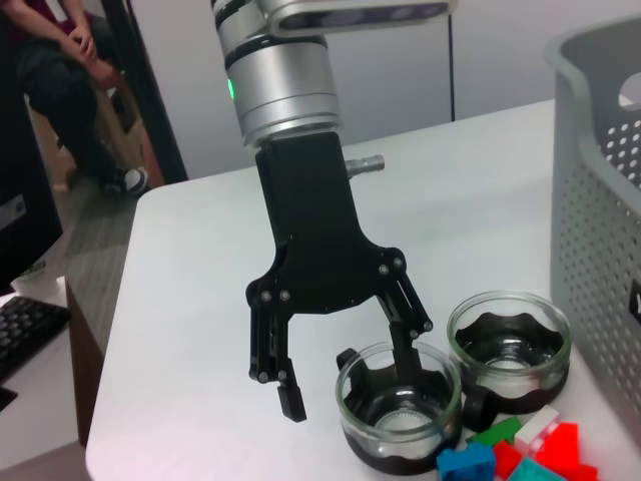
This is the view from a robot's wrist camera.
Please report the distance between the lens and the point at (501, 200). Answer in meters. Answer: 0.587 m.
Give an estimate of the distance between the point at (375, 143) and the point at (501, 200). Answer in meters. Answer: 0.198 m.
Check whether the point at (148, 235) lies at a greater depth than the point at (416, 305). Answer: Yes.
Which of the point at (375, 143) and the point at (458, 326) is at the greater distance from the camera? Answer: The point at (375, 143).
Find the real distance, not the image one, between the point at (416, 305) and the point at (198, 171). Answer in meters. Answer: 0.586 m.
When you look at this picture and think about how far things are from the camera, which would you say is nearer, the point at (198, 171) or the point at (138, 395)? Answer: The point at (138, 395).
